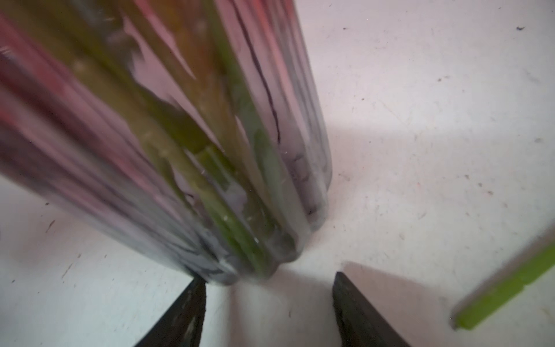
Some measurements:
Operator: Which one's nearer, point (390,274) or point (480,45)? Reply in plain English.
Robot: Point (390,274), it seems.
Operator: Give me the range from the camera to point (239,335). Reply in plain English.
Robot: Close to 0.097 meters.
Operator: Could you check which is nearer to the camera, point (378,154) or point (471,304)? Reply in plain English.
Robot: Point (471,304) is closer to the camera.
Operator: I'd like the distance from the camera to point (57,229). Reply in plain English.
Robot: The depth is 0.167 meters.
Operator: How far from the camera would you say point (344,142) is? Reply in plain English.
Robot: Approximately 0.135 meters.
Operator: If you measured straight from point (57,229) to point (390,274) with a ruler, what would you get? Reply in plain English.
Robot: Just about 0.251 meters.
